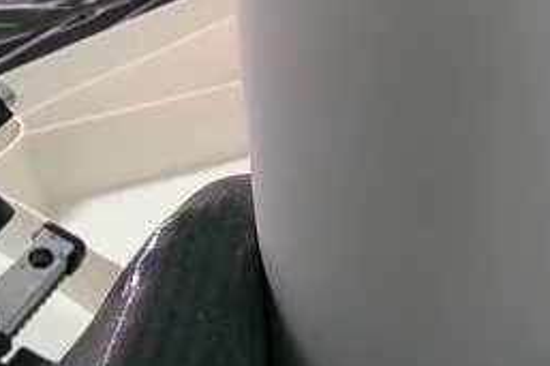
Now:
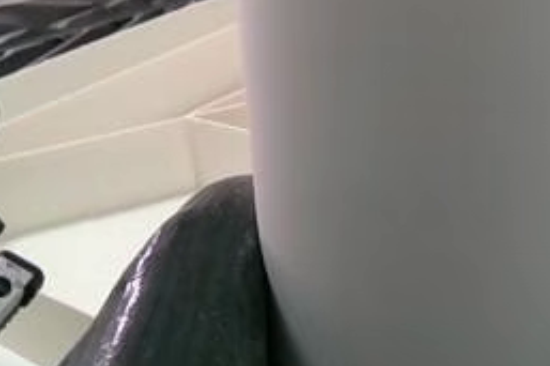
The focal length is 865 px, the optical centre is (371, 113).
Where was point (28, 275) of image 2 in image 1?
[70, 246]
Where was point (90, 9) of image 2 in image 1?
out of view
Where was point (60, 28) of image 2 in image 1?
out of view
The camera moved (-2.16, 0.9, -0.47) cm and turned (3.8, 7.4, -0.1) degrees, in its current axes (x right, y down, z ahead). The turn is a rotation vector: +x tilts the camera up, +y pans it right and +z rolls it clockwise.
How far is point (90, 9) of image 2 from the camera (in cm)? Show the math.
Match in image 1: out of view, so can't triangulate
Depth: about 72.6 cm
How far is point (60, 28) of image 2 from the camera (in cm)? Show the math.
Match in image 1: out of view, so can't triangulate
Depth: about 68.2 cm
